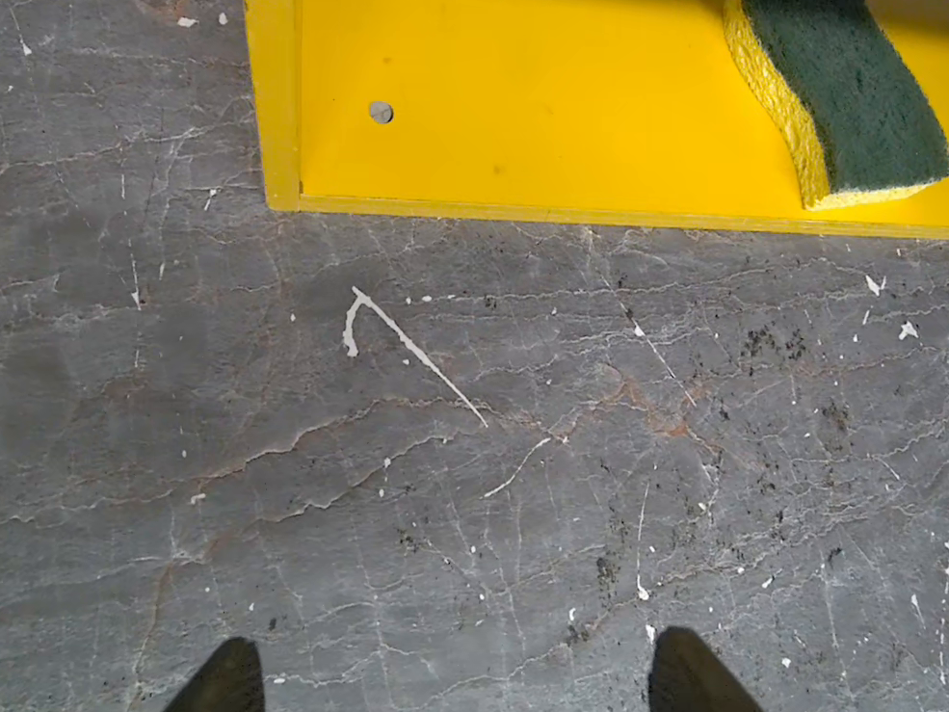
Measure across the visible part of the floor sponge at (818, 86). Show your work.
Real size: about 6.6 cm
Opposite edges: (769, 110), (895, 50)
Size in pixels = sqrt((895 - 769)^2 + (110 - 50)^2) = 140 px
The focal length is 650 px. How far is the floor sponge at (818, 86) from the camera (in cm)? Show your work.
Depth = focal length * real size / size in pixels = 650 * 6.6 / 140 = 30.6 cm
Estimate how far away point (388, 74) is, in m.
0.264
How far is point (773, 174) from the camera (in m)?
0.294
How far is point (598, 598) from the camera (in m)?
0.232
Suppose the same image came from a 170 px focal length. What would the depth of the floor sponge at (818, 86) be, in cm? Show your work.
Depth = focal length * real size / size in pixels = 170 * 6.6 / 140 = 8.0 cm
